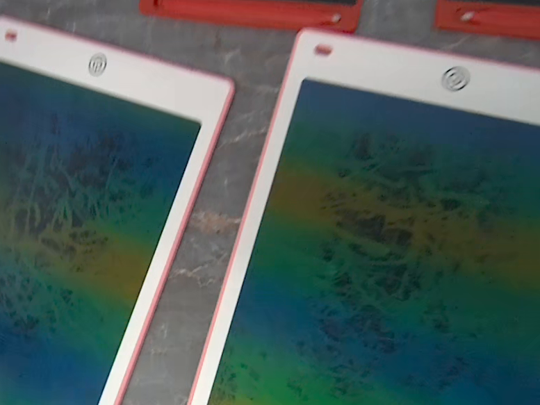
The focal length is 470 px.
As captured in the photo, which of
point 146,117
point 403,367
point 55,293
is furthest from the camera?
point 146,117

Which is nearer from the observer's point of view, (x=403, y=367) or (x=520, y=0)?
(x=403, y=367)

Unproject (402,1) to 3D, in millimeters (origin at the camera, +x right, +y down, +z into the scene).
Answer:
(77, -110, 305)

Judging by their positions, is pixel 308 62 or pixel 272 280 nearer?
pixel 272 280

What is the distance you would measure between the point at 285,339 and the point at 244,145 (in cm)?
11.2

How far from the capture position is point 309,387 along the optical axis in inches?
9.98

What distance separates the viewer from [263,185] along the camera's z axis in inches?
11.18

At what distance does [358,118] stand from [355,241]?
6.8cm

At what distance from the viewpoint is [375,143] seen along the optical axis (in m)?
0.28

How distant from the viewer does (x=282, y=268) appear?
0.27 meters

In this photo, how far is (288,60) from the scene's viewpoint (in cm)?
30.4

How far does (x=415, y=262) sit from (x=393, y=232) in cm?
1.9

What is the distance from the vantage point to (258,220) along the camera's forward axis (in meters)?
0.28

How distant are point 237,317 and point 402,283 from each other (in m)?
0.09

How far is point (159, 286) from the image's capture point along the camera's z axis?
0.28 m

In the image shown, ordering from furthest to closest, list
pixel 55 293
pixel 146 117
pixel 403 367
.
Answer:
1. pixel 146 117
2. pixel 55 293
3. pixel 403 367

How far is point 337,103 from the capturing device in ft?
0.96

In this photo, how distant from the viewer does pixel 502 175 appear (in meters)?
0.27

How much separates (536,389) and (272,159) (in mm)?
177

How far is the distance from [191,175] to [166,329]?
0.09m

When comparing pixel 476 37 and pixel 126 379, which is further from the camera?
pixel 476 37

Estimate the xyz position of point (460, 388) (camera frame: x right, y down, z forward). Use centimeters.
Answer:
(9.6, 9.0, 24.7)

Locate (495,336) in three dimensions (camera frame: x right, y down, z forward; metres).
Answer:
(0.114, 0.066, 0.252)
